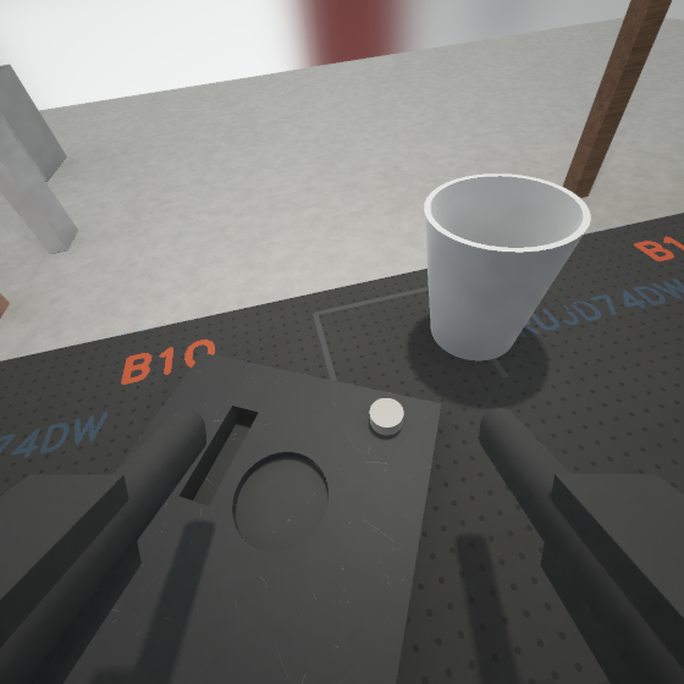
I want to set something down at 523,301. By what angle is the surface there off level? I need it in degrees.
82
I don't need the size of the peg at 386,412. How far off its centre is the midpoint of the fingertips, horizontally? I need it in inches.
1.4
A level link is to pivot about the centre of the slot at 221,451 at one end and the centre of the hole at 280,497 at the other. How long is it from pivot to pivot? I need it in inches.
1.5
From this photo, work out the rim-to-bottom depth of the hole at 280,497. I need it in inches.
0.2
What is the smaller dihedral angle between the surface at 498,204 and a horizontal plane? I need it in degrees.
82
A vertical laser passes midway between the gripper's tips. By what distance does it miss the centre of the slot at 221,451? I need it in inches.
2.6
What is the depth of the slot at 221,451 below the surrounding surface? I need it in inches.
0.5
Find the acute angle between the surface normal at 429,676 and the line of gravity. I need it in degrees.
0
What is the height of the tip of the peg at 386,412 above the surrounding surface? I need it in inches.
0.3
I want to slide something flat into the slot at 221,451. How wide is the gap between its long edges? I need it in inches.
0.6
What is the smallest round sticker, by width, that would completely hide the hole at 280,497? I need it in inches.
1.7
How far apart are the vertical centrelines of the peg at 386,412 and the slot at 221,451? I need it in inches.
3.2
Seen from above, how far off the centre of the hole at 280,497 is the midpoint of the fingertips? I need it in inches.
1.2
